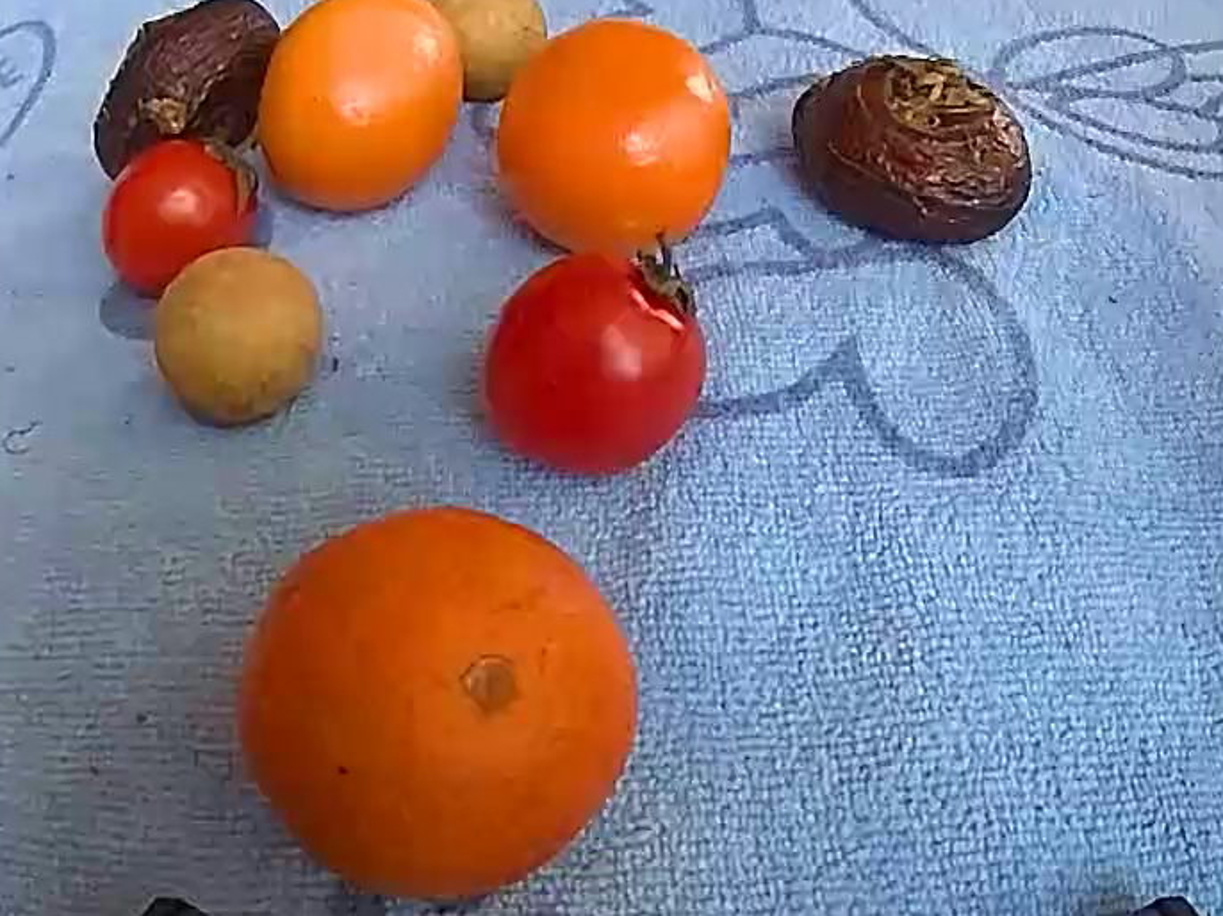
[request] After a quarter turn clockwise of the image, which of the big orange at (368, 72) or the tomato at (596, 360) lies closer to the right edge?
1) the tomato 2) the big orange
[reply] 2) the big orange
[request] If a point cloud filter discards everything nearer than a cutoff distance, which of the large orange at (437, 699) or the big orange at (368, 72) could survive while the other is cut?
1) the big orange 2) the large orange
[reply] 1) the big orange
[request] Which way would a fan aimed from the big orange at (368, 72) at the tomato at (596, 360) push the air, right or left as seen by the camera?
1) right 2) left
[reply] 1) right
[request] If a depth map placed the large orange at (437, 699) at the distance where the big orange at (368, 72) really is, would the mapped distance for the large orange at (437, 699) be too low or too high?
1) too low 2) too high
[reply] 2) too high
